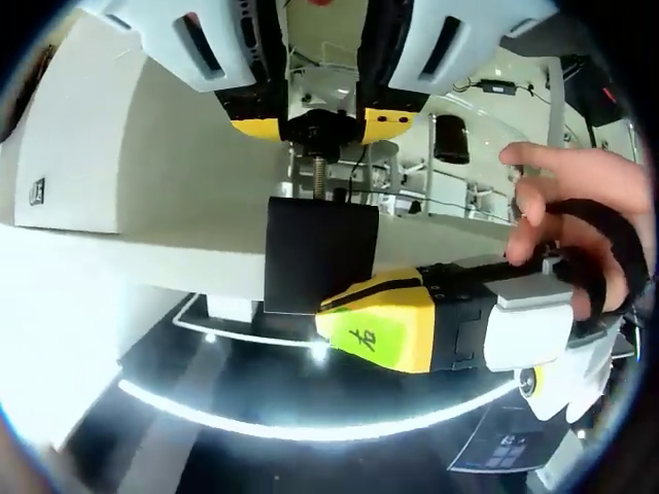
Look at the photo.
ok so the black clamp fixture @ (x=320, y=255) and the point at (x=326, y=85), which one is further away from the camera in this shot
the point at (x=326, y=85)

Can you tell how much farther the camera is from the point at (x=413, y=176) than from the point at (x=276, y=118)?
196.5 cm

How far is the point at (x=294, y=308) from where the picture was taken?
9.7 cm

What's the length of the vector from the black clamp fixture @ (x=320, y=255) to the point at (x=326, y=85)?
117.2 cm

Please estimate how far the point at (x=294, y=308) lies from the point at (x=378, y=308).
4.4 cm

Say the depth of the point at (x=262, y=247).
10.6 cm

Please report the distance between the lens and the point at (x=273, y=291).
9.5 cm

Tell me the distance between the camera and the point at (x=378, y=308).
6.6 cm

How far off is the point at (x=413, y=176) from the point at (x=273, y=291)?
231.9 cm

